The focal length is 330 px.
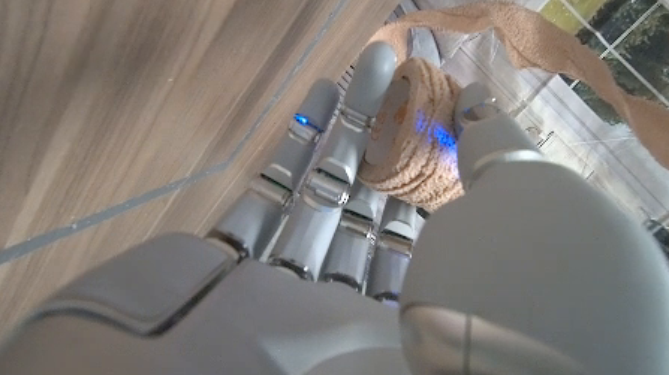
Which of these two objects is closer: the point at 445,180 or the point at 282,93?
the point at 445,180

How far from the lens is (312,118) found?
13.7 centimetres

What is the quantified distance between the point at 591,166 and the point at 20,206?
0.761m

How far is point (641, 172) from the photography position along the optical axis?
54.3 cm

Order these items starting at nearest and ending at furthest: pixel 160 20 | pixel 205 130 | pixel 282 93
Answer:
pixel 160 20
pixel 205 130
pixel 282 93

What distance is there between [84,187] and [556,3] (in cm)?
68.1

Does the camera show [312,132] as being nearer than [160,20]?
Yes

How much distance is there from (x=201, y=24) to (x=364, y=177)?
0.165m

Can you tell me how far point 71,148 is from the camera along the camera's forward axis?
0.706 ft

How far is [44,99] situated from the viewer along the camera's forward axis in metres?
0.176

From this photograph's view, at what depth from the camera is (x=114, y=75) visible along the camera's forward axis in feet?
0.657

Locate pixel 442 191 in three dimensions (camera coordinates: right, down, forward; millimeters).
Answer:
(40, 2, 121)

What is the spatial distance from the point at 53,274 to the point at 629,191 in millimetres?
819

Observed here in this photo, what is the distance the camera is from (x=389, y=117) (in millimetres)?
128

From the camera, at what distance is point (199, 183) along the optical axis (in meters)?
0.450

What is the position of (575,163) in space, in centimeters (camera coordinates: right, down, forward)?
(45.1, -4.1, 59.1)

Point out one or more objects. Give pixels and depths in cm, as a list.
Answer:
- wrap [410, 136]: 11.7 cm

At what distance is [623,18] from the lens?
51.3 cm
